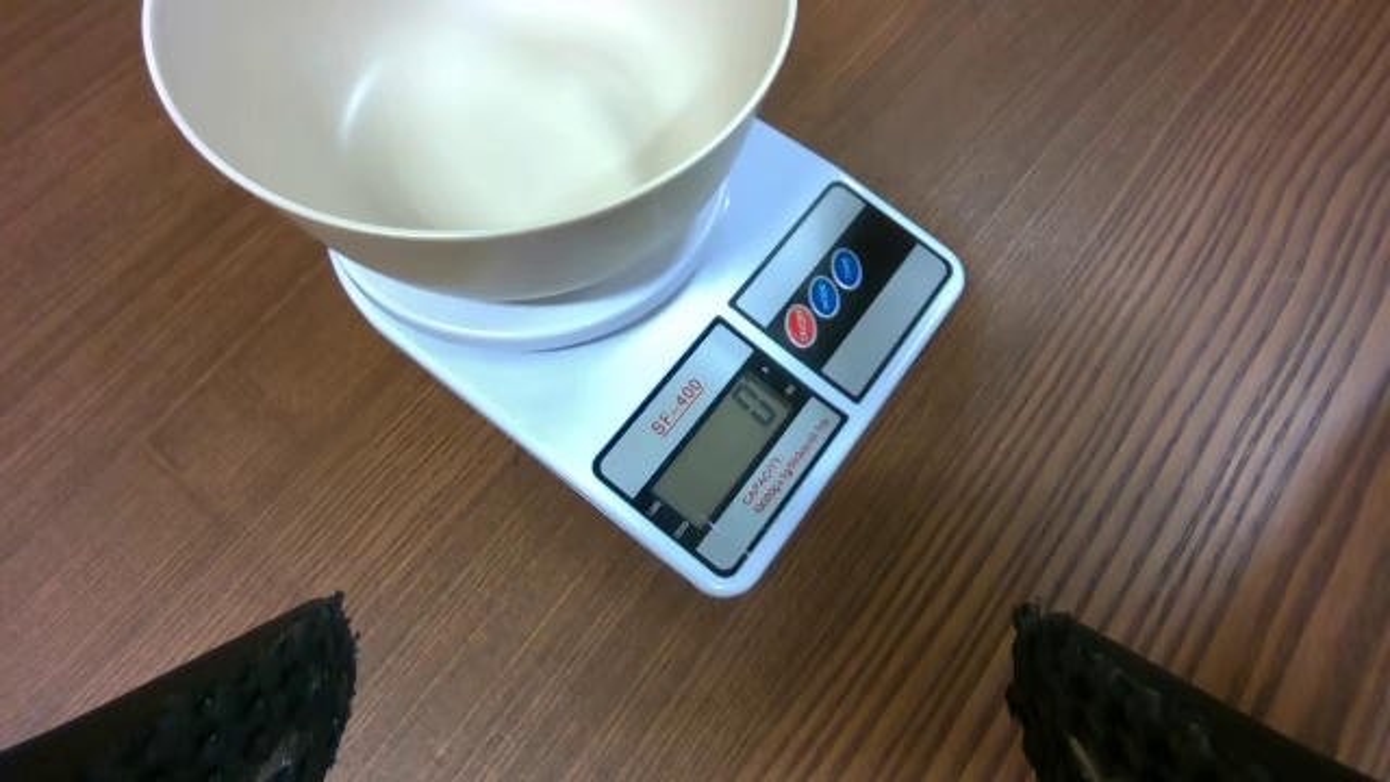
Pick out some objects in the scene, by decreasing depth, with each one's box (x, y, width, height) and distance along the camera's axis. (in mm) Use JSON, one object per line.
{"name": "white plastic bowl", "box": [143, 0, 654, 300], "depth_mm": 240}
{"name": "white kitchen scale", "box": [332, 122, 632, 475], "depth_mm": 230}

